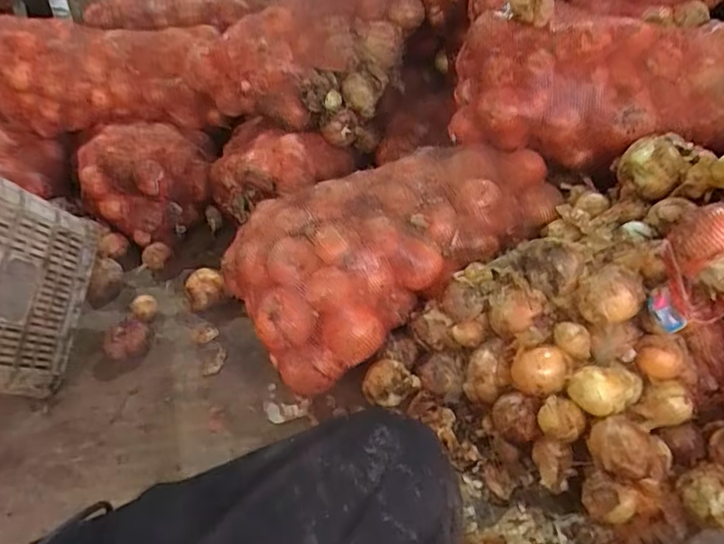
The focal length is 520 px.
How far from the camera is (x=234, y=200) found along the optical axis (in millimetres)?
1273

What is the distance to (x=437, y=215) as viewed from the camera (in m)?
0.967

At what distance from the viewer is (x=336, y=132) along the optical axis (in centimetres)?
127.3

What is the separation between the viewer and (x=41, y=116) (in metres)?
1.758

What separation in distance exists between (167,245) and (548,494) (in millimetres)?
1034

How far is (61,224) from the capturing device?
39.70 inches

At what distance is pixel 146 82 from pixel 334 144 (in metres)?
0.713

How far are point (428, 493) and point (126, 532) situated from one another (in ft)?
0.647

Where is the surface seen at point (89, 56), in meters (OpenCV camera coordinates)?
(-0.830, -0.656, 1.595)

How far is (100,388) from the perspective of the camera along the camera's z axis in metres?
1.010

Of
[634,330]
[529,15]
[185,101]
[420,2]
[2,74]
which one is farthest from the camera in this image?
[2,74]

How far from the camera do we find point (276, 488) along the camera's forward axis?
0.327 meters

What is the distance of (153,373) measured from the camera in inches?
40.50

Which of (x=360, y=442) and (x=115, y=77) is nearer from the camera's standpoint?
(x=360, y=442)

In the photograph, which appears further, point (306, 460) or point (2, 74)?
point (2, 74)

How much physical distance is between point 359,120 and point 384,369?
68.4 cm

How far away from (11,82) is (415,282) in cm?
164.5

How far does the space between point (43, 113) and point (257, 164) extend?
1.036 m

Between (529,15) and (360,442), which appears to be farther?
(529,15)

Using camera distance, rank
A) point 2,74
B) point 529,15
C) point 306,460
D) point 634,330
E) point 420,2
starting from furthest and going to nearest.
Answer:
point 2,74, point 420,2, point 529,15, point 634,330, point 306,460

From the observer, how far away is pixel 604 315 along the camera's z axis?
2.571 ft

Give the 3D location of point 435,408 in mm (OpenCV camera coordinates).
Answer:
(125, 230, 883)

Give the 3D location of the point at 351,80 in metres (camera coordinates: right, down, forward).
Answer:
(-0.026, -0.452, 1.236)
